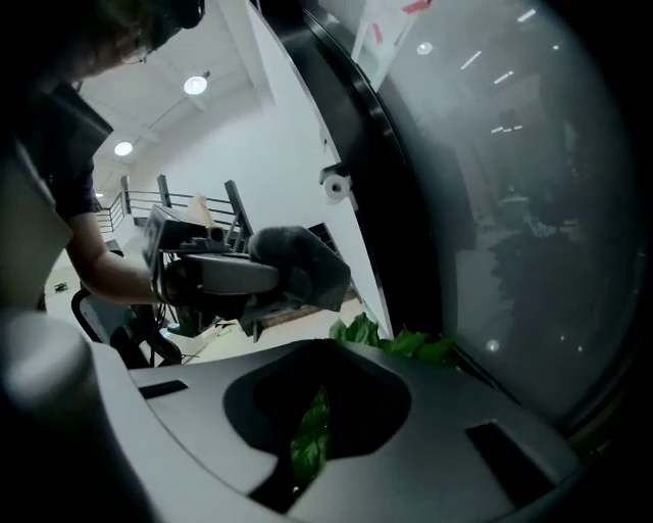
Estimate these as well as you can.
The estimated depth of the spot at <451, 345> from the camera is 34.9 centimeters.
